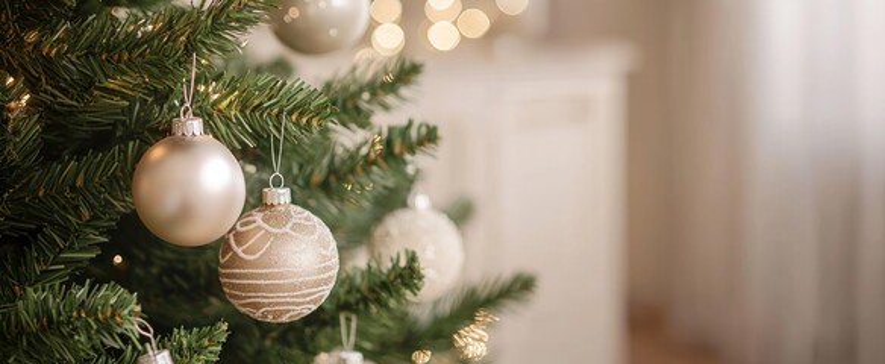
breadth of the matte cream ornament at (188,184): 5 cm
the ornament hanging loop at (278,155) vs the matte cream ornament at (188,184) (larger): the matte cream ornament
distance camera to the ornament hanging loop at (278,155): 94 cm
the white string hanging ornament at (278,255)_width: 6 cm
